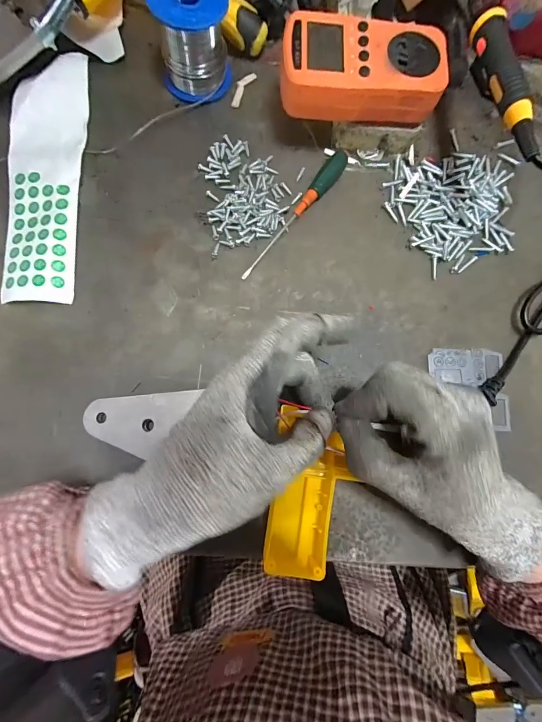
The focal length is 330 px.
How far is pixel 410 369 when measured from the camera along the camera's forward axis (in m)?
0.190

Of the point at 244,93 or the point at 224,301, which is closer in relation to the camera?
the point at 224,301

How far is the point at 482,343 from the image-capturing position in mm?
296

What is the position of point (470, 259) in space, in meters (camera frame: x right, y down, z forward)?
(0.185, -0.094, 0.302)

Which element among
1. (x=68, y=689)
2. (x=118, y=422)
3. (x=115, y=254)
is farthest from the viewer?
(x=115, y=254)

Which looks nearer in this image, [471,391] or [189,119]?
[471,391]

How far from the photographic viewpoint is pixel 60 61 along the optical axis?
10.80 inches

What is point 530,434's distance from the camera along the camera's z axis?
0.944 feet

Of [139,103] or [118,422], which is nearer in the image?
[118,422]

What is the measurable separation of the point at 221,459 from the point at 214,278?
178mm

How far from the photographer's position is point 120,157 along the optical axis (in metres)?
0.292

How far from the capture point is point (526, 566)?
0.626 feet

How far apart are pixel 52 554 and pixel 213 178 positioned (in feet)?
0.970

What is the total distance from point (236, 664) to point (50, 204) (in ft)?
1.251

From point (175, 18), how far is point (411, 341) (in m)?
0.319

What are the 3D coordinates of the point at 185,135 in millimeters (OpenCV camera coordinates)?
(-79, -209, 301)

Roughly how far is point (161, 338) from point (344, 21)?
287 mm

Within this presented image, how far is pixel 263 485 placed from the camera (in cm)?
15.8

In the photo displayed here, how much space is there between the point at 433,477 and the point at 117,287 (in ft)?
0.882

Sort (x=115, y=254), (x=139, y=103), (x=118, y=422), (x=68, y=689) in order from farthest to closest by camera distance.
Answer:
(x=139, y=103), (x=115, y=254), (x=118, y=422), (x=68, y=689)

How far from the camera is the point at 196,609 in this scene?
377mm

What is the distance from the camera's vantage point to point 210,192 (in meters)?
0.291

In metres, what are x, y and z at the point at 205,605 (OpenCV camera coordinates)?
(-0.076, 0.283, 0.377)
